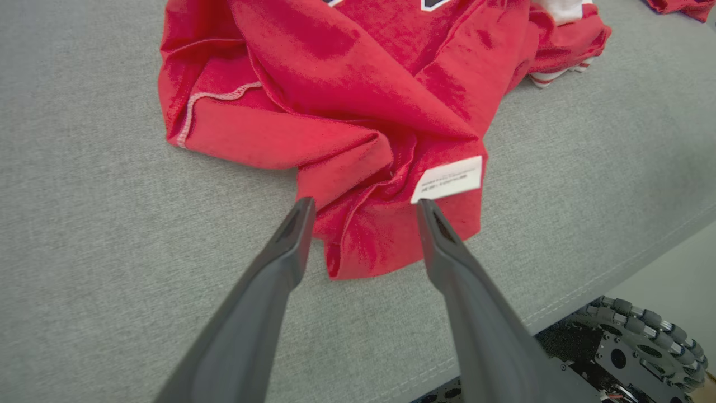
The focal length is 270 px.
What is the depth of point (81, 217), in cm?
15.0
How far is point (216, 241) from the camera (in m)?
0.157
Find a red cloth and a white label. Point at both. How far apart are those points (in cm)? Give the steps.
Red cloth: at (386, 76), depth ≈ 13.2 cm
White label: at (448, 179), depth ≈ 13.0 cm
Gap across the image ≈ 5.9 cm
Depth gap = 13.2 − 13.0 = 0.2 cm
Distance = √(gap across the image² + depth gap²) = √(5.9² + 0.2²) = 5.9 cm
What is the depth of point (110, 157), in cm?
16.3
